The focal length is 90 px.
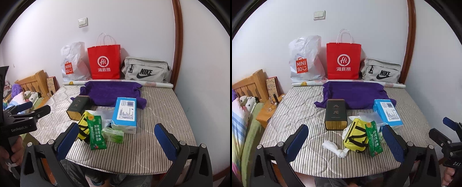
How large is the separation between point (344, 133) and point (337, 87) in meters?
0.331

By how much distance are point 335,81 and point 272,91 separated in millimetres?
720

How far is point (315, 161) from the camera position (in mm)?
226

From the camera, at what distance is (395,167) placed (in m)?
0.208

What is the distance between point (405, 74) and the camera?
71.3 centimetres

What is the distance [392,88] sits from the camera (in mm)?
617

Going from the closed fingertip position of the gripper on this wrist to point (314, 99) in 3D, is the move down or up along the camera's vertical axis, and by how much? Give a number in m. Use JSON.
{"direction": "up", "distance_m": 0.040}

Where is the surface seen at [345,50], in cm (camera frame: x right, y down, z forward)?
(0.0, -32.1, 51.1)

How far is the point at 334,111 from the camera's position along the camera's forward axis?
0.322 m

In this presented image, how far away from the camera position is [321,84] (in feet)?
1.855

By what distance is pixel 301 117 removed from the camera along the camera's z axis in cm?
36.4

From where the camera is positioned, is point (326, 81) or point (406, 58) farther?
point (406, 58)

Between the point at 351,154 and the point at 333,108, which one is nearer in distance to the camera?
the point at 351,154

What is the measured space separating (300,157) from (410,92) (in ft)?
3.116

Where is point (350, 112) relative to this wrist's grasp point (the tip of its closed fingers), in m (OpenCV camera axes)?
(0.022, 0.023, 0.282)

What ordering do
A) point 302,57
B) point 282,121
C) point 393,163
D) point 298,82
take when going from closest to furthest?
point 393,163, point 282,121, point 302,57, point 298,82

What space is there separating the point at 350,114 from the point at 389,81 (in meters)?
0.435

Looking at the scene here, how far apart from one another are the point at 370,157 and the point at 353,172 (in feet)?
0.255

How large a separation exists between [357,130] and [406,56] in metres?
0.829

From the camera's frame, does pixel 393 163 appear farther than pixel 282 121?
No

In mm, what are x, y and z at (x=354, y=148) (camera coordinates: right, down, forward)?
(27, 152, 245)

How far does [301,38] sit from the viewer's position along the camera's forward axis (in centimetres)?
40.5

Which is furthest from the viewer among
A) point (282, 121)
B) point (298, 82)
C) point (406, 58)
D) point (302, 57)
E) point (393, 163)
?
point (406, 58)

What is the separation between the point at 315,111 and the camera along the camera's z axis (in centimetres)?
40.2

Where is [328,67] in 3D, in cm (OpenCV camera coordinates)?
(-12.1, -22.8, 58.1)

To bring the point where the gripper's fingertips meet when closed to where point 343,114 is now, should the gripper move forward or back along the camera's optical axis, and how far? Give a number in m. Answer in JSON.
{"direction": "forward", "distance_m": 0.182}

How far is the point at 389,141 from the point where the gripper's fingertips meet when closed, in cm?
6.9
